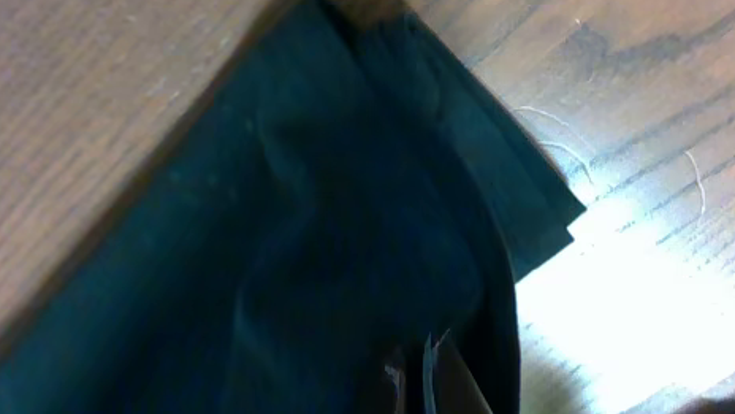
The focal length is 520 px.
[request] I want to know how far pixel x=441, y=76 is from the camera. (in inches) Digits only.
[reply] 7.0
[request] the camera and pixel x=65, y=226 more than 10 in apart? (Y/N)
[reply] N.
[request] Pixel x=132, y=157 is how far from the camera? (in inches) Digits only.
[reply] 7.7
[request] Work out how far pixel x=618, y=187 is from the camera's viewpoint. (in inches) Digits only.
[reply] 7.7
[request] how far is pixel x=132, y=157 from pixel x=401, y=37 in real life
(in inches) Digits only.
[reply] 4.2
[request] How far would I have to move to get from pixel x=441, y=76 to pixel x=512, y=62 in a straight line? (in inches) Digits only.
[reply] 1.0
